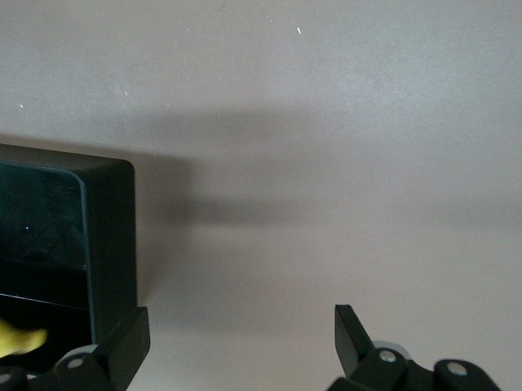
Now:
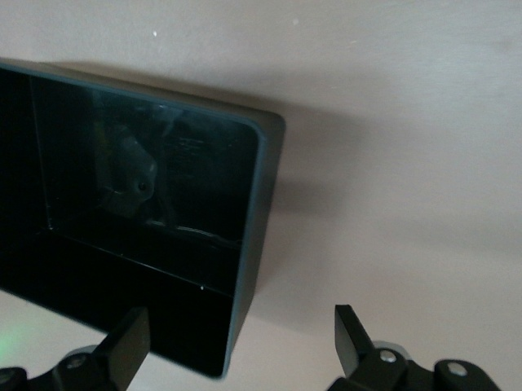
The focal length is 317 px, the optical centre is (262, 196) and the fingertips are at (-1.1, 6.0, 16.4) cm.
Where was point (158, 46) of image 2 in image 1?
[25, 115]
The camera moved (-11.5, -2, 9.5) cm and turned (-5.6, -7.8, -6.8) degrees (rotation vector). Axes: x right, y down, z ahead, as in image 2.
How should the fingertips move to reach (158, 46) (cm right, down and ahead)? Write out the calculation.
Match in image 1: (25, 115)
Lens distortion: small
Without the rotation = (25, 115) rotated by (5.6, 7.8, 6.8) degrees = (92, 66)
Shift in x = 92 - 158 = -66 px
Pixels from centre = 92 - 262 = -170 px
Depth = (focal length * move right - pixels from centre * move ahead) / shift = (317 * (-11.5) - (-170) * 9.5) / (-66) = (-3645.5 - (-1615)) / (-66) = -2030.5 / (-66) = 30.8 cm
Right of the camera: about -10.3 cm
Down from the camera: about -14.8 cm
From the fingertips = (right, down, depth) - fingertips = (-10.3, -14.8, 30.8) - (-1.1, 6.0, 16.4) = (-9.2, -20.8, 14.4) cm
Between the fingers? no
